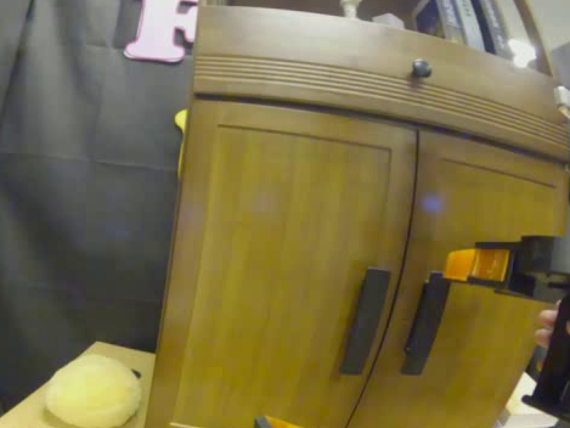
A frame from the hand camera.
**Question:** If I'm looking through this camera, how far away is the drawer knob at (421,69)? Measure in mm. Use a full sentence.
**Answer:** The camera sees the drawer knob at (421,69) at a depth of 478 mm.

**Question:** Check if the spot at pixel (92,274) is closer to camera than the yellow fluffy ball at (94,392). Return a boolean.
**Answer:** False

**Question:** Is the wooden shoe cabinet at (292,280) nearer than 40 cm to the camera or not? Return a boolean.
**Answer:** False

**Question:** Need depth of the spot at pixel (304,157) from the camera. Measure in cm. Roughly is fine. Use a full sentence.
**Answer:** The spot at pixel (304,157) is at a depth of 49 cm.

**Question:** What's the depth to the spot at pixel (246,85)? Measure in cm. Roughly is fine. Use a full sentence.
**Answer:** From where the picture was taken, the spot at pixel (246,85) is about 48 cm away.

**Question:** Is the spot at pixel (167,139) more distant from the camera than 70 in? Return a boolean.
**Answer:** False

